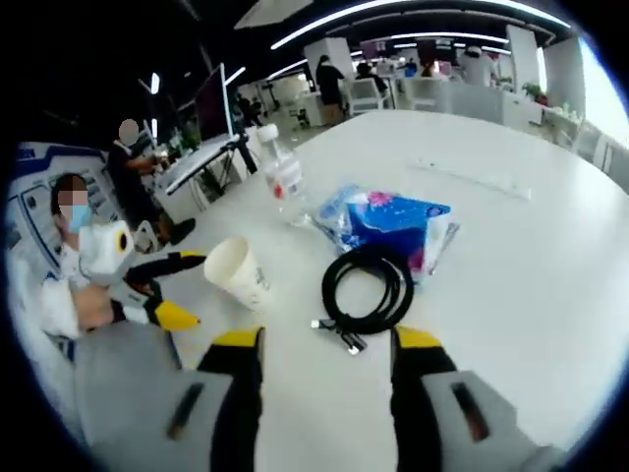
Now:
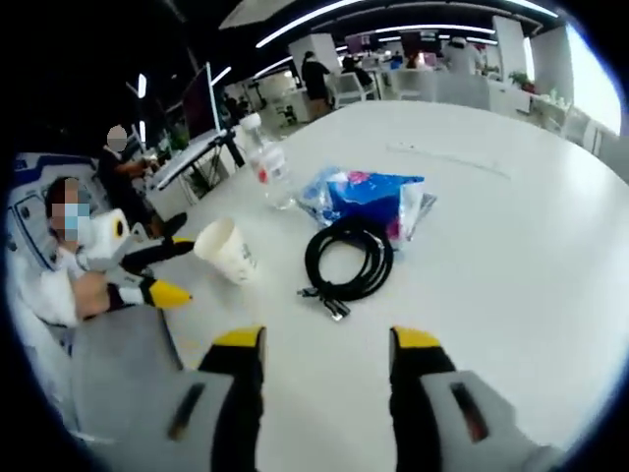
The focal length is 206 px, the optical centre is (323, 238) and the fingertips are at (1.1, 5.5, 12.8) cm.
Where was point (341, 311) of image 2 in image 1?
[358, 345]
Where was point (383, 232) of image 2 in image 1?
[405, 264]
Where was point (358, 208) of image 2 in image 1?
[380, 237]
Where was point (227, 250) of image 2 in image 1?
[240, 276]
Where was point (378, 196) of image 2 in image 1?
[403, 226]
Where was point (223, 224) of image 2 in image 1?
[236, 245]
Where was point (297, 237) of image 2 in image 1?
[312, 260]
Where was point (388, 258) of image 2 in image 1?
[409, 292]
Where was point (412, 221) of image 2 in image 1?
[435, 254]
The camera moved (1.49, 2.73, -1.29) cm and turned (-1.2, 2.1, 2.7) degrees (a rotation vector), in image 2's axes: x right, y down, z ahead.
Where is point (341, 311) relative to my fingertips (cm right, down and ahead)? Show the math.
Match in image 1: (358, 345)
Lens distortion: too large to triangulate
Estimated depth ≈ 19.8 cm
Right of the camera ≈ 1.8 cm
Down from the camera ≈ 7.3 cm
Offset = (right, down, depth) - fingertips = (1.8, 7.3, 19.8) - (1.1, 5.5, 12.8) = (0.7, 1.8, 7.0) cm
Between the fingers? no
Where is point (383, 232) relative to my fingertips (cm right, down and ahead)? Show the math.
Match in image 1: (405, 264)
Lens distortion: small
Without the rotation = (405, 264) rotated by (1.2, -2.1, -2.7) degrees = (397, 256)
Disparity in y = 256 - 232 = 24 px
Pixels from centre = 256 - 238 = 18 px
Depth = (focal length * move down - pixels from centre * move ahead) / disparity = (206 * 2.73 - 18 * (-1.29)) / 24 = (562.38 - (-23.22)) / 24 = 585.6 / 24 = 24.4 cm
Right of the camera ≈ 7.3 cm
Down from the camera ≈ -0.7 cm
Offset = (right, down, depth) - fingertips = (7.3, -0.7, 24.4) - (1.1, 5.5, 12.8) = (6.2, -6.2, 11.6) cm
Between the fingers? no
